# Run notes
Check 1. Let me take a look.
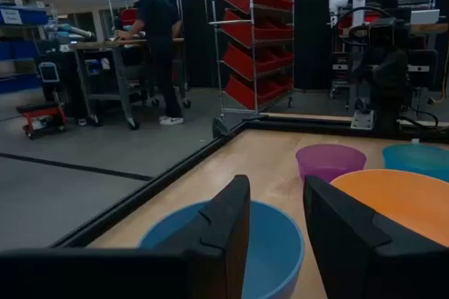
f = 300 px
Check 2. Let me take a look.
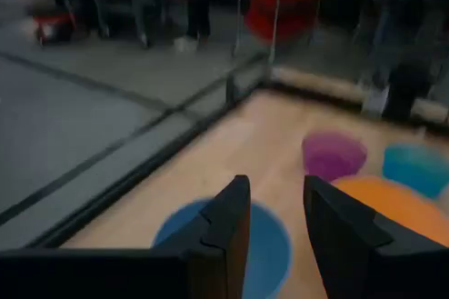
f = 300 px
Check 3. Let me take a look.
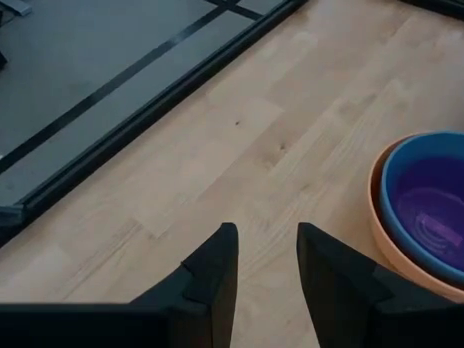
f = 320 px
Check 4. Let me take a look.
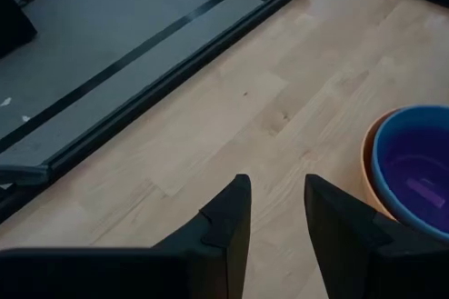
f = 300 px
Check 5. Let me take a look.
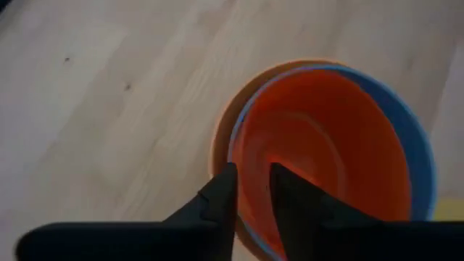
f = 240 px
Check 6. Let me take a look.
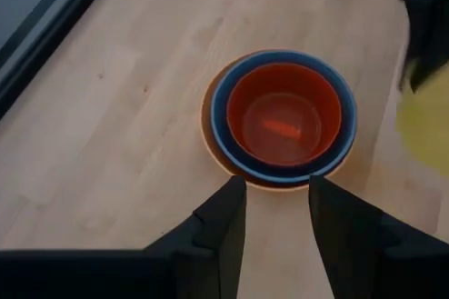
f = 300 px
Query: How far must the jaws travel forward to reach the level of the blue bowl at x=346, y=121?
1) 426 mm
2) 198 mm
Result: 2
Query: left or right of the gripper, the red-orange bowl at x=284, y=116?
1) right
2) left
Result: 1
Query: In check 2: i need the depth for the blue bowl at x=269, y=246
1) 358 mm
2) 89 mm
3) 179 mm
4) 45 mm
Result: 1
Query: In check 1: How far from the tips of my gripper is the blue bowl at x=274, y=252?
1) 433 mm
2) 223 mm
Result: 2
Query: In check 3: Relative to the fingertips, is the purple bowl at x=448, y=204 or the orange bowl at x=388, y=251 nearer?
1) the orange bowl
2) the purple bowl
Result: 1
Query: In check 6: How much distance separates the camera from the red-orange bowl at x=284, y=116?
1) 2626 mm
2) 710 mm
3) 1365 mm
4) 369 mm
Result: 4
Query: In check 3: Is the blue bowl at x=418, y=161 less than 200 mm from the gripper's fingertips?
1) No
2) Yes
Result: 1
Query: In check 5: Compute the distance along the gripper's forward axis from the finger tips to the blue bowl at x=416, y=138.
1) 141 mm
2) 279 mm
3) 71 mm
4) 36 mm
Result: 3
